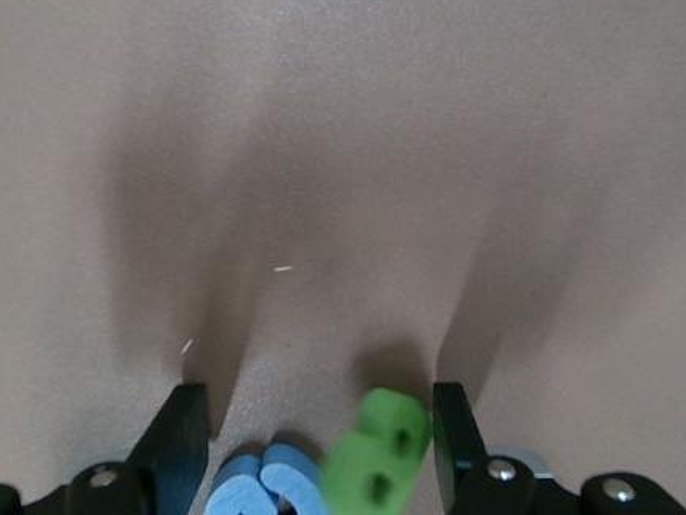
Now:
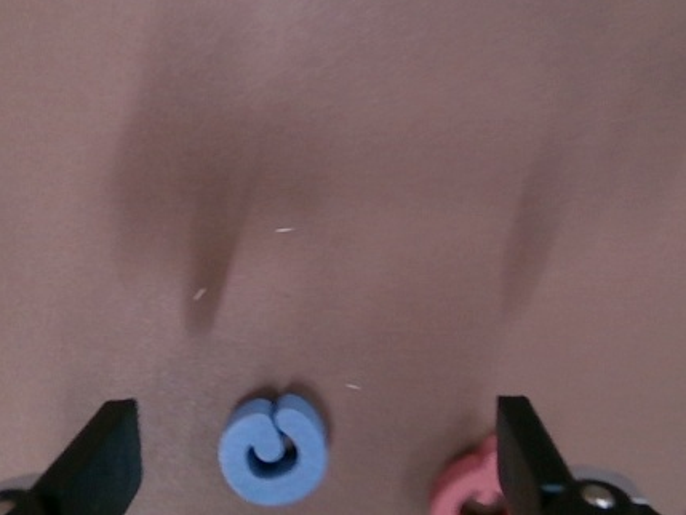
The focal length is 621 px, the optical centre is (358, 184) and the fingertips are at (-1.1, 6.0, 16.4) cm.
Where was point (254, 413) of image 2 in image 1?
[237, 475]
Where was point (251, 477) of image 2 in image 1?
out of view
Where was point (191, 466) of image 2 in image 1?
out of view
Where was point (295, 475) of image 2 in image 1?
out of view
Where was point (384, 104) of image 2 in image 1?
[395, 116]
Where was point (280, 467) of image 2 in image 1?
out of view
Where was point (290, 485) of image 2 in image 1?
out of view
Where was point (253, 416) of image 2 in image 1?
[236, 479]
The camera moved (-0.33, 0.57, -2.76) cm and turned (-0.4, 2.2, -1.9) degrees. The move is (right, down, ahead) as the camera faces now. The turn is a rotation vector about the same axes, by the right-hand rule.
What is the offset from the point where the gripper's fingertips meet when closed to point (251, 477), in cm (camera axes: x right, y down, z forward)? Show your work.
In image 1: out of view, so can't triangulate
Estimated depth ≈ 18.1 cm
Right of the camera = (x - centre x) * depth / focal length = (251 - 358) * 18.1 / 621 = -3.1 cm
Down from the camera = (y - centre y) * depth / focal length = (477 - 184) * 18.1 / 621 = 8.5 cm
Offset = (right, down, depth) - fingertips = (-3.1, 8.5, 18.1) - (-1.1, 6.0, 16.4) = (-2.0, 2.5, 1.7) cm
Between the fingers? no
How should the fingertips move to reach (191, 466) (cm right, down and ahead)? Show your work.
In image 1: out of view, so can't triangulate
Estimated depth ≈ 18.9 cm
Right of the camera = (x - centre x) * depth / focal length = (191 - 358) * 18.9 / 621 = -5.1 cm
Down from the camera = (y - centre y) * depth / focal length = (466 - 184) * 18.9 / 621 = 8.6 cm
Offset = (right, down, depth) - fingertips = (-5.1, 8.6, 18.9) - (-1.1, 6.0, 16.4) = (-4.0, 2.6, 2.5) cm
Between the fingers? no
